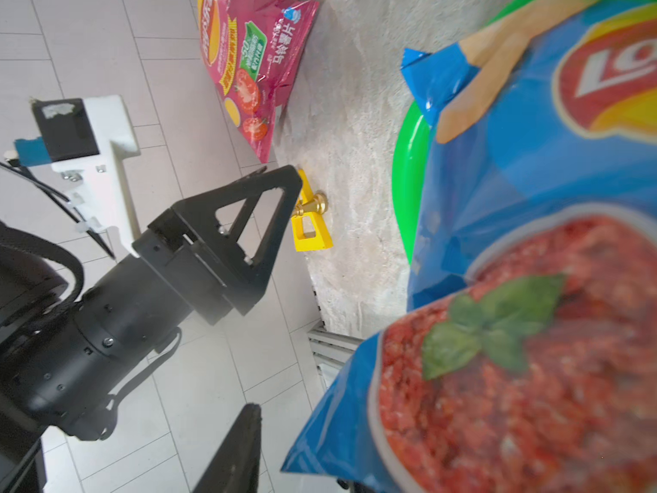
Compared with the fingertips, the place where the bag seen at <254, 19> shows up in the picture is higher.
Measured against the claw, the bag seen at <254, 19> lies left.
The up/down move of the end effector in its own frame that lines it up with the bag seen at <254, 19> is 16 cm up.
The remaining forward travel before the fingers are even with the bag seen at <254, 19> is 36 cm.
